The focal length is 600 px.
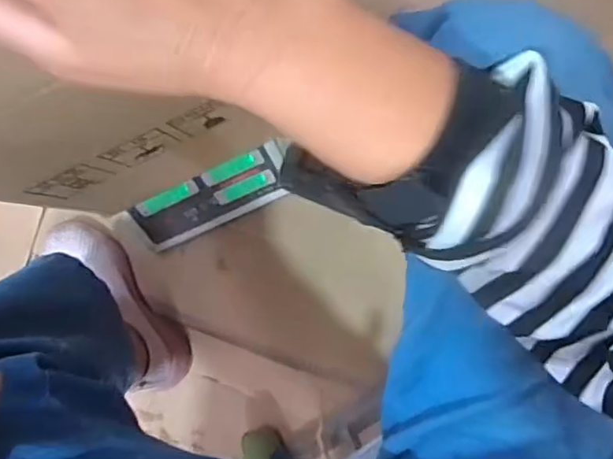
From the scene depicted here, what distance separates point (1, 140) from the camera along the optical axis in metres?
0.376

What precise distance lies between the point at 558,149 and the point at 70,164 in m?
0.386

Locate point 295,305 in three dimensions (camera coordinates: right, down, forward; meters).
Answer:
(-0.011, 0.096, 0.768)

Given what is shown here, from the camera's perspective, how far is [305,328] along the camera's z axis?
76.9 centimetres

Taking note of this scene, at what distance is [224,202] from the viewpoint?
29.32 inches

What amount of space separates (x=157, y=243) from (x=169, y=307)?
0.091 metres

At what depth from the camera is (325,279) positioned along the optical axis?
752 mm

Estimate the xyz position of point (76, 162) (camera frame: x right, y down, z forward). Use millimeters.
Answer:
(-181, -54, 482)

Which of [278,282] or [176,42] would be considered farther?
[278,282]

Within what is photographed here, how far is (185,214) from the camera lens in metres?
0.741

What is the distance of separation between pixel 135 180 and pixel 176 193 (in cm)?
15.8

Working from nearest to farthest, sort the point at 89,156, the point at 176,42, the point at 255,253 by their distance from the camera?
1. the point at 176,42
2. the point at 89,156
3. the point at 255,253

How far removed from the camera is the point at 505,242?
8.62 inches

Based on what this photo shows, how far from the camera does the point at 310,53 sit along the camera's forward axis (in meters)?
0.206

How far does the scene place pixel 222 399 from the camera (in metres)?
0.795

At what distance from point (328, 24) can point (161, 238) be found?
0.585m

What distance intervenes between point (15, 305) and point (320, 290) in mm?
356

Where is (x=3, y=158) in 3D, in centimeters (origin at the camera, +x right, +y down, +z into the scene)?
(-20.0, -4.8, 40.8)

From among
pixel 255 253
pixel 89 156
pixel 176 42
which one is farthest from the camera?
pixel 255 253

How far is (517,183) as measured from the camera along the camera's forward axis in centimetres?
20.7

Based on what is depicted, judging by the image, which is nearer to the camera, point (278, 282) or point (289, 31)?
point (289, 31)

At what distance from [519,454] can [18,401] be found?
300 mm
